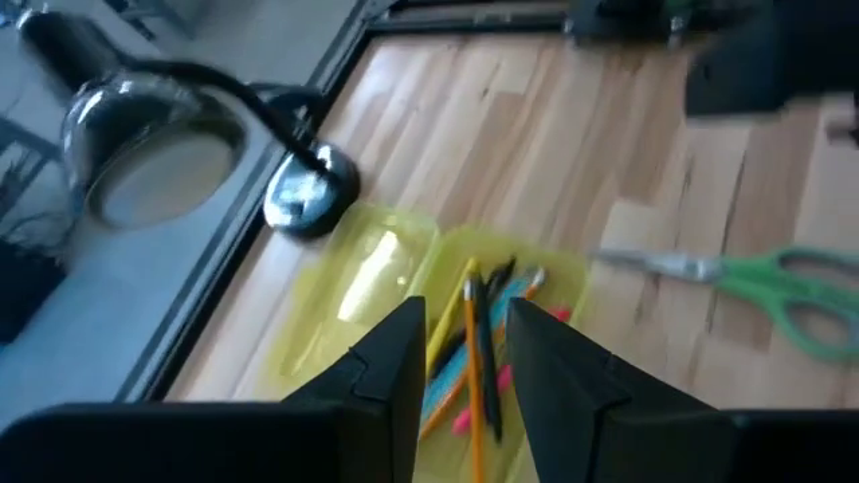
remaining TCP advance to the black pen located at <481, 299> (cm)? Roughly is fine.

about 26cm

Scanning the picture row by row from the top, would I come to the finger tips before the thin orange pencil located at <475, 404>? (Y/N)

Y

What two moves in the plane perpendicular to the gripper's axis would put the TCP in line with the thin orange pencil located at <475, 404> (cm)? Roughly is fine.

right by 2cm; down by 19cm

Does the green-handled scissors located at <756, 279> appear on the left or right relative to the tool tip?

right

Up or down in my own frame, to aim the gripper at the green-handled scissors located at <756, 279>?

down

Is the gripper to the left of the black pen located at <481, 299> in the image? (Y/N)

Y

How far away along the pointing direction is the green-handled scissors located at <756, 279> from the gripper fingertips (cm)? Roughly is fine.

about 20cm

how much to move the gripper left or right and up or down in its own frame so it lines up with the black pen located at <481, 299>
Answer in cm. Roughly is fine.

right by 3cm; down by 12cm

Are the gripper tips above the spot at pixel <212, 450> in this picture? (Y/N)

Y

